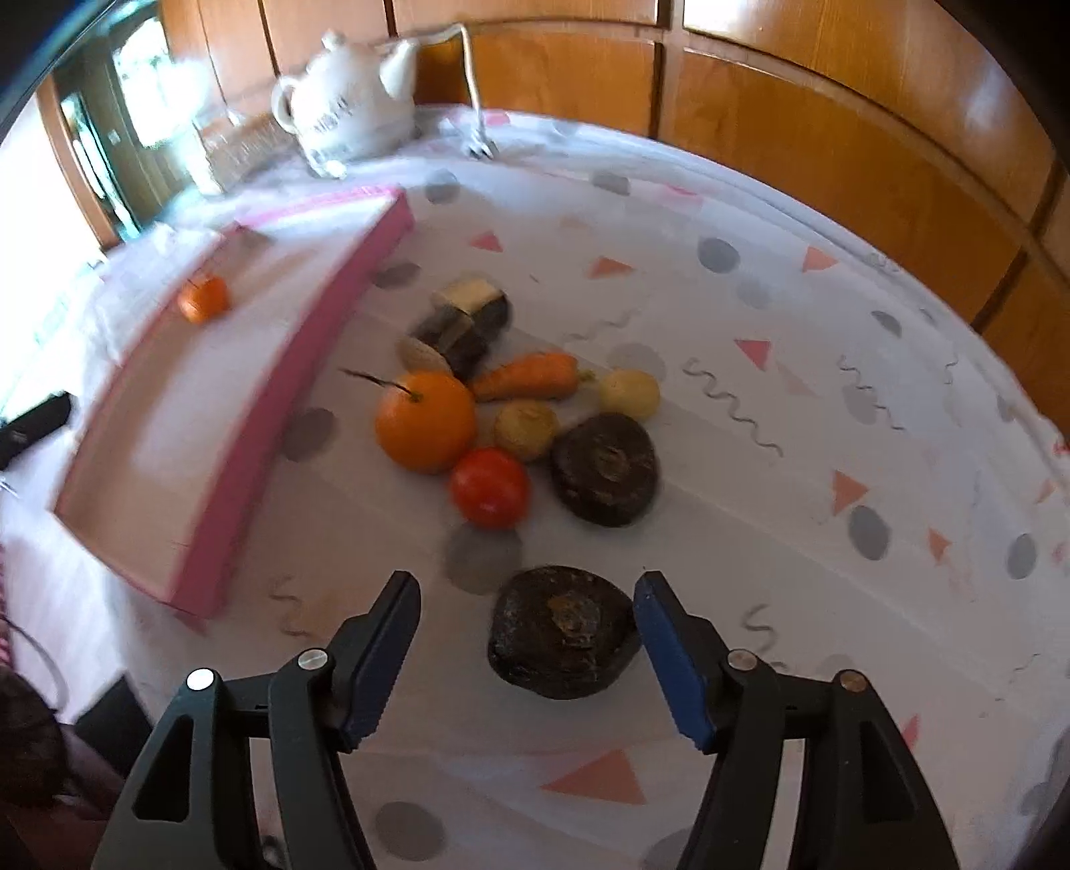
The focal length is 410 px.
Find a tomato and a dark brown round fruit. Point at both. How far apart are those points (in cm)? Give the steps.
Tomato: pixel (488, 481), depth ≈ 14.6 cm
Dark brown round fruit: pixel (603, 463), depth ≈ 15.1 cm
Difference across the image ≈ 4.3 cm
Depth difference = 15.1 - 14.6 = 0.5 cm
Straight-line distance = √(difference across the image² + depth difference²) = √(4.3² + 0.5²) = 4.3 cm
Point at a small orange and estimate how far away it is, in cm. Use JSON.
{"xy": [206, 297], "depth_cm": 20.5}
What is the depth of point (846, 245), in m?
0.247
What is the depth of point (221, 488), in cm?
13.4
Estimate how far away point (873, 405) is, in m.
0.188
